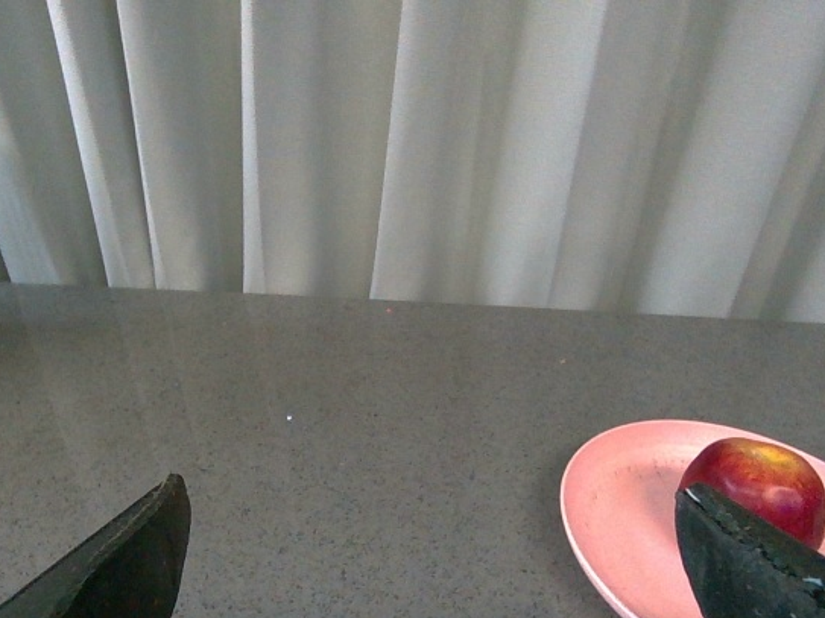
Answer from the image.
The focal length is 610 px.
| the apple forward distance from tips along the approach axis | 20 cm |
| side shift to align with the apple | right 22 cm |
